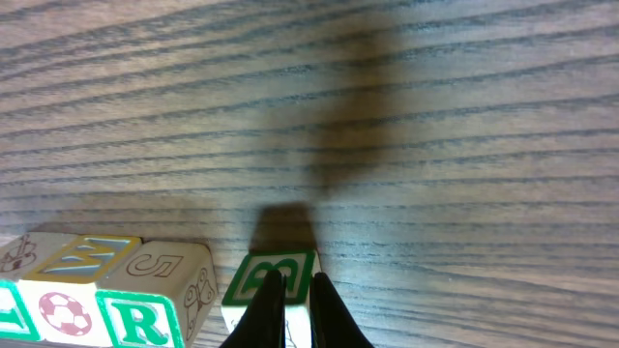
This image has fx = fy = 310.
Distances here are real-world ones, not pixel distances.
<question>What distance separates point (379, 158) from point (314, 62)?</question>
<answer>3.9 cm.</answer>
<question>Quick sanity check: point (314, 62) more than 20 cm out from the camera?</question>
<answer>Nope.</answer>
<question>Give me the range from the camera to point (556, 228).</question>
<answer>10.9 cm.</answer>
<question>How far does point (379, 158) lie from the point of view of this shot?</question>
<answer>10.8 cm.</answer>
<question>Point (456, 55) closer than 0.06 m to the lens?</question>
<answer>Nope.</answer>
